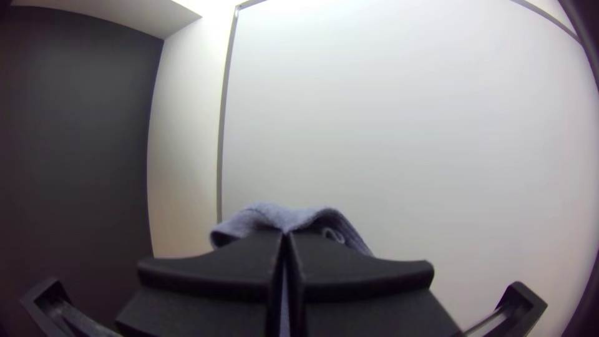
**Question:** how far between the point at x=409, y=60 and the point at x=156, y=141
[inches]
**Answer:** Approx. 42.6 inches

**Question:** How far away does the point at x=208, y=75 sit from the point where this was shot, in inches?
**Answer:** Approx. 29.4 inches

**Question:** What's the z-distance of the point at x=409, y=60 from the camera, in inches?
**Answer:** Approx. 16.6 inches

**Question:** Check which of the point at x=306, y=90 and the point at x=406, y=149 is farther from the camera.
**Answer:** The point at x=306, y=90

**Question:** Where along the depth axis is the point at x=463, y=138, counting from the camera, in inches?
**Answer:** Approx. 14.4 inches

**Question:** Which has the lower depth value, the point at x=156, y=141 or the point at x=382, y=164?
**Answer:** The point at x=382, y=164

